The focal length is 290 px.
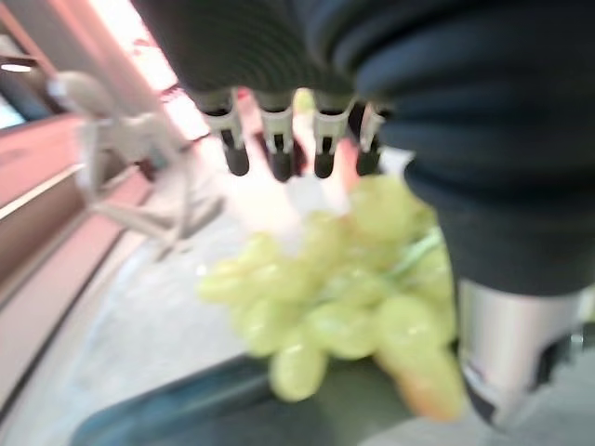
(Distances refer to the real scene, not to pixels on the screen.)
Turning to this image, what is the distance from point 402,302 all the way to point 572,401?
68mm

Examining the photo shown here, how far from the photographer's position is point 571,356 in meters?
0.060

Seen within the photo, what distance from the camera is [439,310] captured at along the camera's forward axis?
0.373 ft

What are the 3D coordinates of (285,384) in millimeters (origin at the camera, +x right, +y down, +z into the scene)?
(-8, 63, 129)

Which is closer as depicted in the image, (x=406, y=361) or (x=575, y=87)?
(x=575, y=87)

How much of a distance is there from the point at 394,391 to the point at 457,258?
9.6 centimetres

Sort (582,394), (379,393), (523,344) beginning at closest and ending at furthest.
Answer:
(523,344), (582,394), (379,393)

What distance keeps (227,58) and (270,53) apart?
11 mm

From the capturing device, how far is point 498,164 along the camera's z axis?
0.046 meters

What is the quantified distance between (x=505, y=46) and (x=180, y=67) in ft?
0.241

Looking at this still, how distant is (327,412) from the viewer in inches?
5.48

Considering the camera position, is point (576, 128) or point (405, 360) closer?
point (576, 128)

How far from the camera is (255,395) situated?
16.1 cm

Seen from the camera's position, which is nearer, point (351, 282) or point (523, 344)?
point (523, 344)

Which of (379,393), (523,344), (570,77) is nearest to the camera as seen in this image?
(570,77)

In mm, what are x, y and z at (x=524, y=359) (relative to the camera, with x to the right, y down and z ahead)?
(47, 25, 62)

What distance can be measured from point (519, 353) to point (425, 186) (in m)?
0.041

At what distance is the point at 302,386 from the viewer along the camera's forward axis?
12.9cm

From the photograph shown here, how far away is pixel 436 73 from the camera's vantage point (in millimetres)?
47

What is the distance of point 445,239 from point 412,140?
0.072ft

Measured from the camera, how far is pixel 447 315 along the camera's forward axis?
0.368 ft

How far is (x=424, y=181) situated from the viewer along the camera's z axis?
5.7cm

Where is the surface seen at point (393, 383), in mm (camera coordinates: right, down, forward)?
(41, 66, 135)
